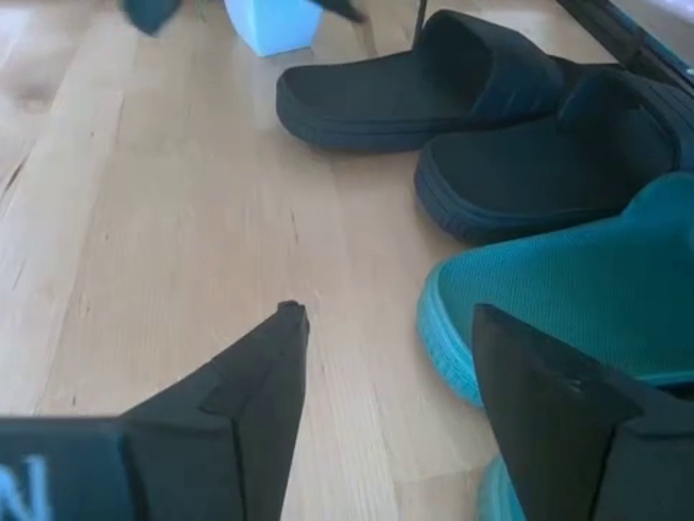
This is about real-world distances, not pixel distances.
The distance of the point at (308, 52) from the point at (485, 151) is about 8.1 in.
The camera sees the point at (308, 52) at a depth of 15.7 in.
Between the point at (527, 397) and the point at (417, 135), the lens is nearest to the point at (527, 397).
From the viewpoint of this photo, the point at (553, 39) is 17.7 in away.
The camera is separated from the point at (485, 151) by 10.7 in.
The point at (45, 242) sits 9.7 in from the camera.
